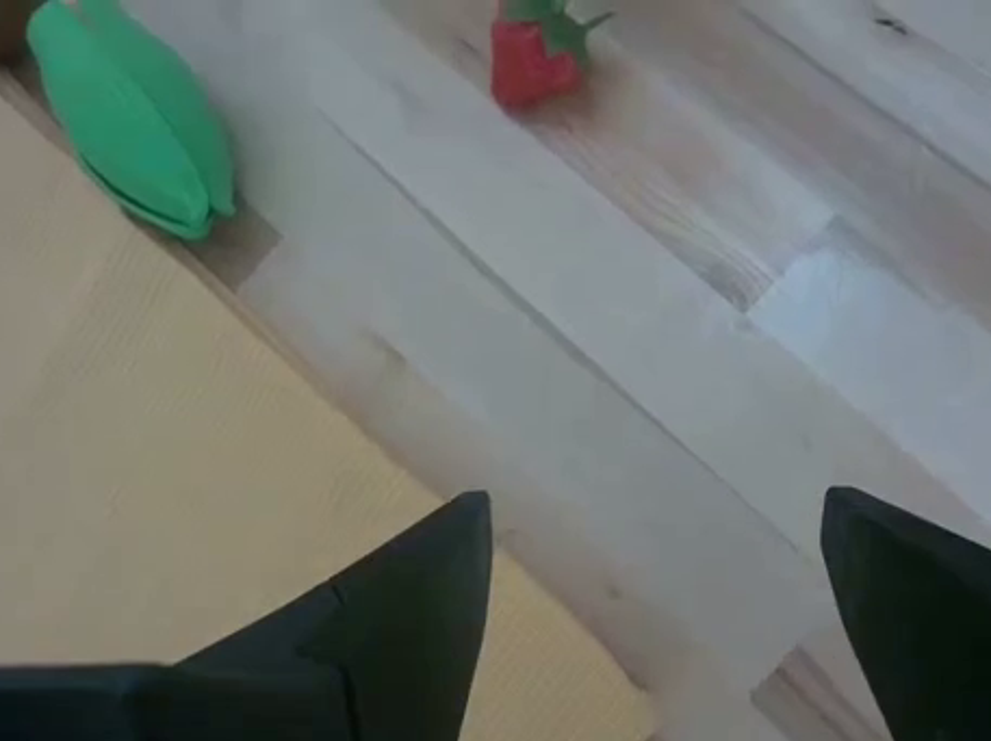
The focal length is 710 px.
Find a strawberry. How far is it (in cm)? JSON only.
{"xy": [538, 35], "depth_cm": 22.0}
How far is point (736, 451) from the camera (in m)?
0.221
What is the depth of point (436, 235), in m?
0.248
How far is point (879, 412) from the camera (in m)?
0.215
